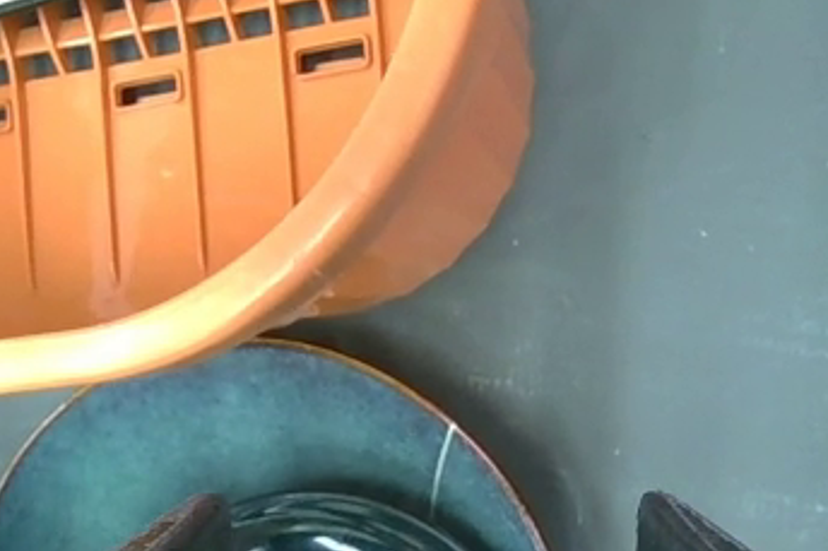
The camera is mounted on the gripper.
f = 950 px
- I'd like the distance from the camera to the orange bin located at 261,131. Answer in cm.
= 29.7
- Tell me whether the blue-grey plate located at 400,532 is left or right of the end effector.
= left
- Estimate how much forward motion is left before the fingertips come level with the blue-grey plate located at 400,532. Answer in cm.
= 7.6
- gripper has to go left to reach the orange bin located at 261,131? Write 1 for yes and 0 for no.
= 1
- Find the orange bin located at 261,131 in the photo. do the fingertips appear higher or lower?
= lower
